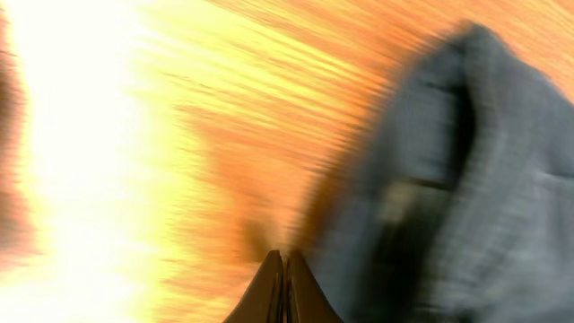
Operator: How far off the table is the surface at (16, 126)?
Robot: roughly 0.0 centimeters
